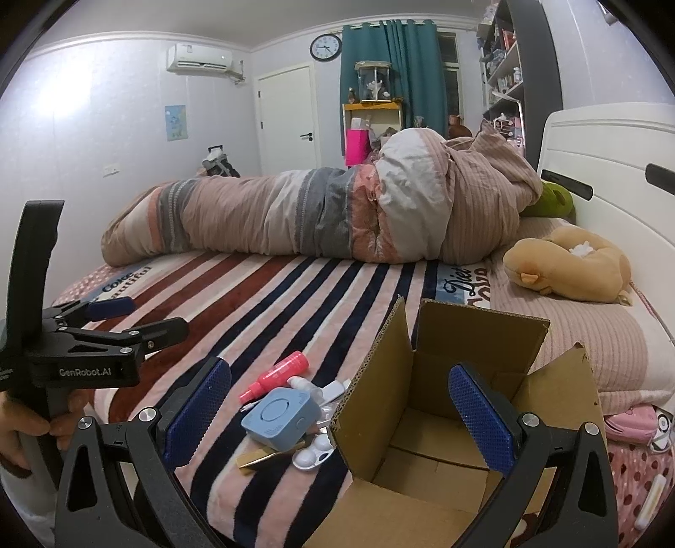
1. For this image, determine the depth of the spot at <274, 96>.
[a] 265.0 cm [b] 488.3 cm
a
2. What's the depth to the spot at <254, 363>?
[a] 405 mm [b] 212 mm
a
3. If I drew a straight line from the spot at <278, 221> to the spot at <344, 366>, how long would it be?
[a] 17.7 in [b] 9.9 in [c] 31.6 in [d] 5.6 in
a
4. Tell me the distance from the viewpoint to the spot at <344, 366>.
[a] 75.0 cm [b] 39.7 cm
b
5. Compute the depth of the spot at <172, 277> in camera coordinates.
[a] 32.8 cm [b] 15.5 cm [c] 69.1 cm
c
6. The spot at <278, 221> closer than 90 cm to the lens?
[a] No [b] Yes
b
